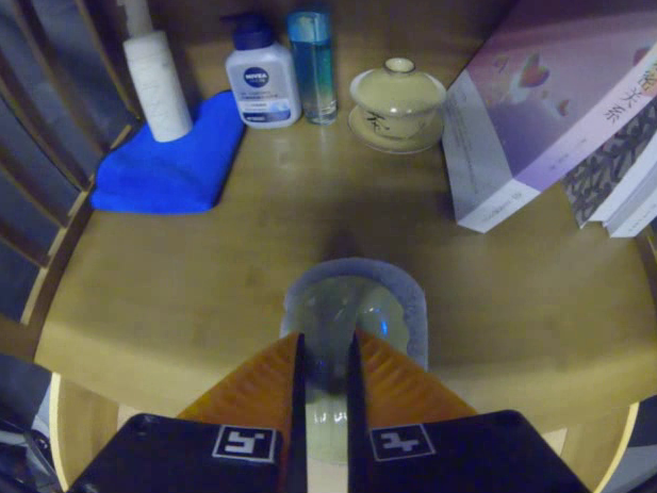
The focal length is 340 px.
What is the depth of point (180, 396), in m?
0.17
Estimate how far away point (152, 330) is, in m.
0.20
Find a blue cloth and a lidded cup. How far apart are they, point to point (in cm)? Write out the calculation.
Blue cloth: pixel (166, 166), depth ≈ 28.0 cm
Lidded cup: pixel (398, 103), depth ≈ 26.2 cm
Offset across the image ≈ 20.8 cm
Depth offset = 28.0 − 26.2 = 1.8 cm
Distance = √(offset across the image² + depth offset²) = √(20.8² + 1.8²) = 20.9 cm
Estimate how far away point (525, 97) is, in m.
0.20
